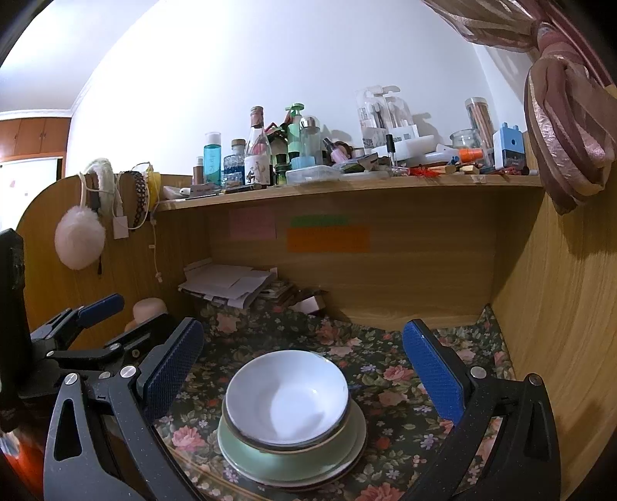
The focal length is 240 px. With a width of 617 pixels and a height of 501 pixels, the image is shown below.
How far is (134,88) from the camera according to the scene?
767 mm

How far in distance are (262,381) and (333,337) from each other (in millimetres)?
270

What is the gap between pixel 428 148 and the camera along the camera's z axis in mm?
331

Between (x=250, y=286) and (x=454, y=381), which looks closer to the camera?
(x=454, y=381)

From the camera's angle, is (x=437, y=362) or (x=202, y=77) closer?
(x=437, y=362)

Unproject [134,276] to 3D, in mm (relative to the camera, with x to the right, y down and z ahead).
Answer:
(-380, 48, 443)

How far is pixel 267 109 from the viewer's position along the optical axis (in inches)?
22.19

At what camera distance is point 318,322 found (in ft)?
1.72

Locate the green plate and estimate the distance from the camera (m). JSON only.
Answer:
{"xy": [235, 442], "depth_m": 0.222}

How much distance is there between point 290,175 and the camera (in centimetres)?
32.6

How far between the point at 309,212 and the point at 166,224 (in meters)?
0.37

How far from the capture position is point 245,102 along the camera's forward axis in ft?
1.91

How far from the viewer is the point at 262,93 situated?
0.56m

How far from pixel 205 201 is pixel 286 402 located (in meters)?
0.36

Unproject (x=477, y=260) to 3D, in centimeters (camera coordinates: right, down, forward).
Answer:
(40.6, 1.0, 44.3)

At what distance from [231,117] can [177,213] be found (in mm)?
328

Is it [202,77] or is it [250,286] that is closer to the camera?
[250,286]

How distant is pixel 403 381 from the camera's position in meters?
0.36
